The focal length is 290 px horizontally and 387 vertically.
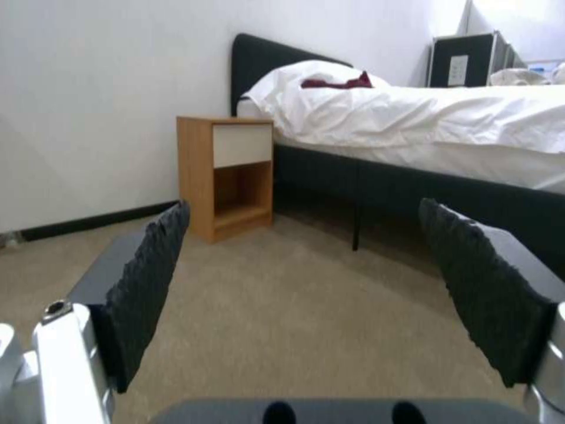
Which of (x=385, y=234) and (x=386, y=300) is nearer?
(x=386, y=300)

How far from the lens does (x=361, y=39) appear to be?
9.695ft

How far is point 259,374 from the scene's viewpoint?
0.706 meters

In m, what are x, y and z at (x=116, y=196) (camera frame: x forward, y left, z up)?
(1.509, 0.872, 0.061)

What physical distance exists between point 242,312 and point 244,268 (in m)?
0.264

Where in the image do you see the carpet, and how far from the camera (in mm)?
(305,305), 963 mm

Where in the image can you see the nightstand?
(226, 173)

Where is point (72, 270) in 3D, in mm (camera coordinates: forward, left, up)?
(1092, 803, -167)

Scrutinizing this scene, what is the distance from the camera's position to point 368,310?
957 millimetres

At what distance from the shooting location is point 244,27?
1925mm

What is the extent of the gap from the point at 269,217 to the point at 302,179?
24.7 centimetres

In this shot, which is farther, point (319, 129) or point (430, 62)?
point (430, 62)

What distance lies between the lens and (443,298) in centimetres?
102.5

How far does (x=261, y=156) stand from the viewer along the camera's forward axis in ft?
4.908

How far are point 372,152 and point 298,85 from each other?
604mm

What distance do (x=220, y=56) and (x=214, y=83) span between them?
13.5 centimetres

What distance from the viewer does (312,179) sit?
1501mm

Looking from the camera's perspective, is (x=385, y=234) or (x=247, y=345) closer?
(x=247, y=345)

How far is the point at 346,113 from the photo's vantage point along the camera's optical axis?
131.7 centimetres
